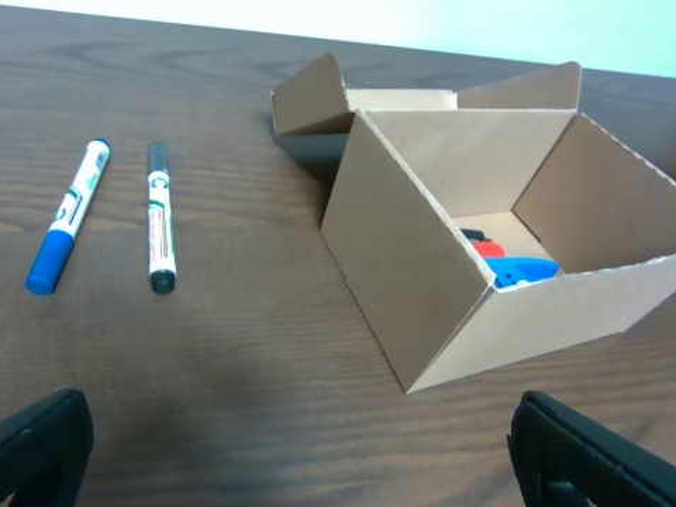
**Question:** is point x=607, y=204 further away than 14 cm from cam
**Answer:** Yes

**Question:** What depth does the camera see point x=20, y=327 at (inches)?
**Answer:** 9

